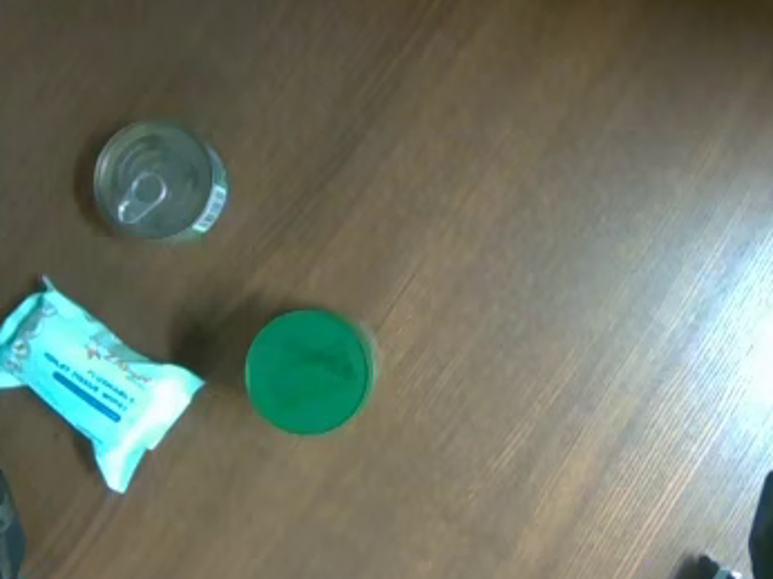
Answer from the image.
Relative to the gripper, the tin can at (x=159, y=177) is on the left.
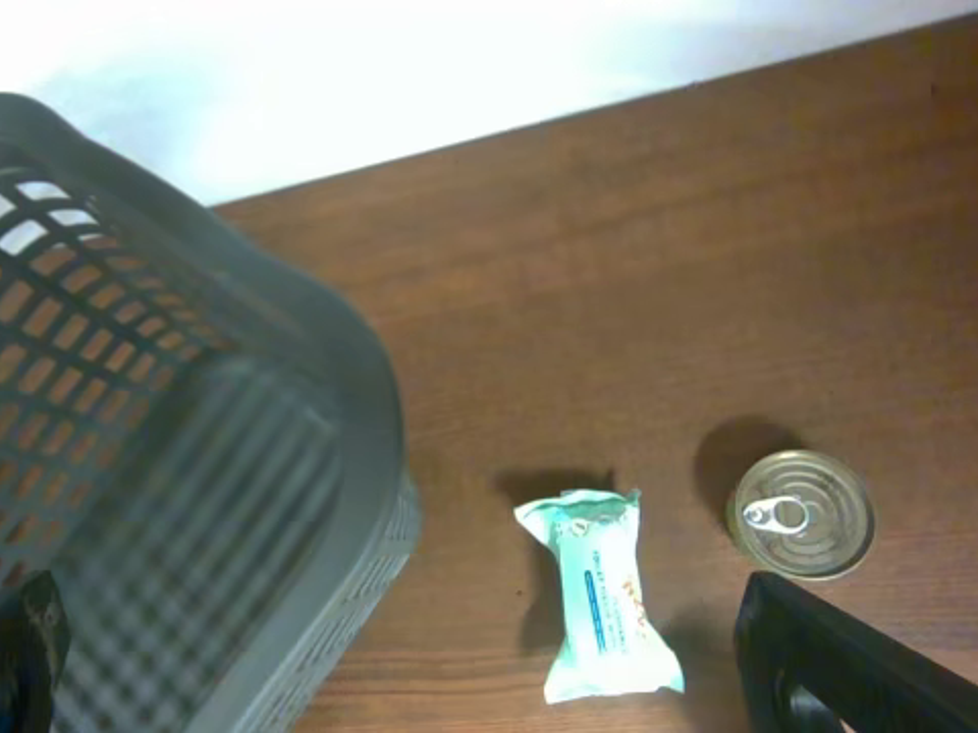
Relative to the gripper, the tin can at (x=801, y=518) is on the right.
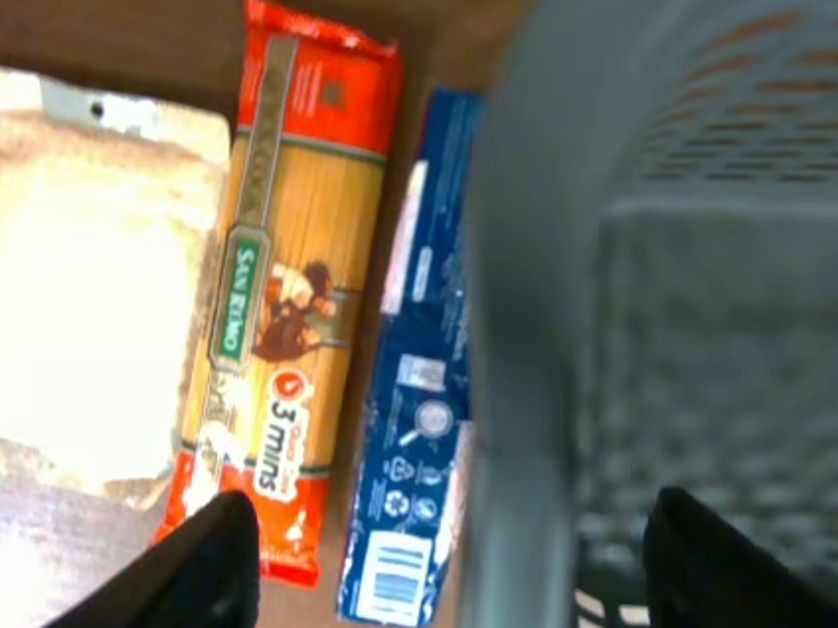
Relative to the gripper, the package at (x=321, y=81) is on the left.
